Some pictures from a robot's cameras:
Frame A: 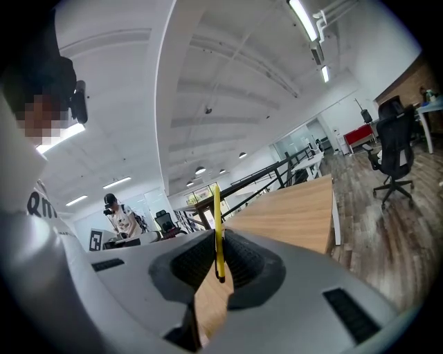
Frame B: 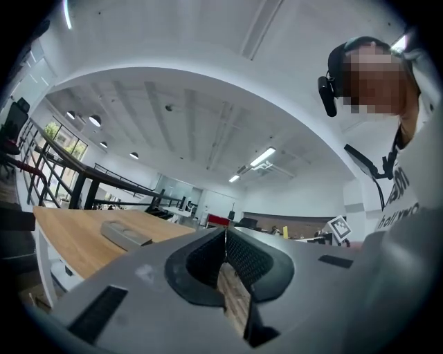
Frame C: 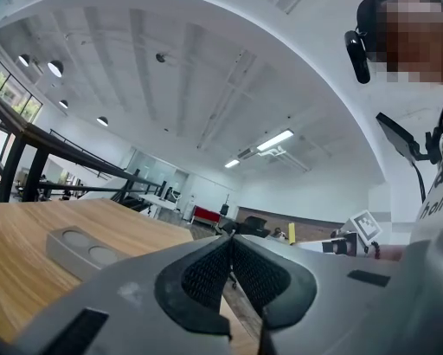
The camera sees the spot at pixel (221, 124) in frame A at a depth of 15ft.
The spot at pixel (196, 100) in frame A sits 9ft from the camera.
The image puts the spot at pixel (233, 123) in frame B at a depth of 10ft.
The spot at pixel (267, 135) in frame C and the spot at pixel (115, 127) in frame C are 21ft apart.
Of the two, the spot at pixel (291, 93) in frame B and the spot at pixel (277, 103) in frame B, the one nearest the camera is the spot at pixel (277, 103) in frame B.
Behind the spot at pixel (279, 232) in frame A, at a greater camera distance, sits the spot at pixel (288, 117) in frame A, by 14ft.
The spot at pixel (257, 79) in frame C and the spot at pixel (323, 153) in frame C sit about 8ft from each other.
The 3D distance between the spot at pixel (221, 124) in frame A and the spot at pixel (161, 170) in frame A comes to 11ft.
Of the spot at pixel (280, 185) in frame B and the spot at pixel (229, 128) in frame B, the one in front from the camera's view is the spot at pixel (229, 128) in frame B.
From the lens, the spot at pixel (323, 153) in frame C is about 9ft away.
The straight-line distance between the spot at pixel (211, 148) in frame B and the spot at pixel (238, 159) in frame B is 4ft.
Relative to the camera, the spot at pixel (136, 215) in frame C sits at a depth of 3ft.
